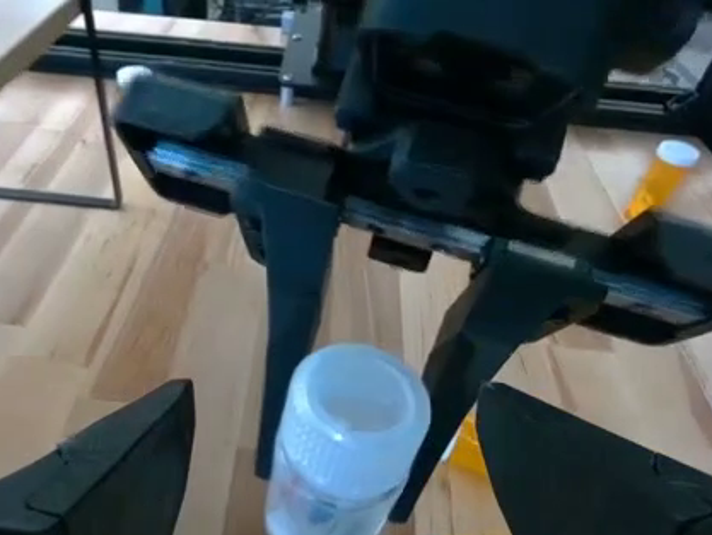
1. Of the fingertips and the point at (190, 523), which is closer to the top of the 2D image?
the fingertips
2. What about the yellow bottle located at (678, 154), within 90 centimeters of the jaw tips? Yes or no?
yes
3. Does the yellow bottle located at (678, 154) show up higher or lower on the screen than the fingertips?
higher
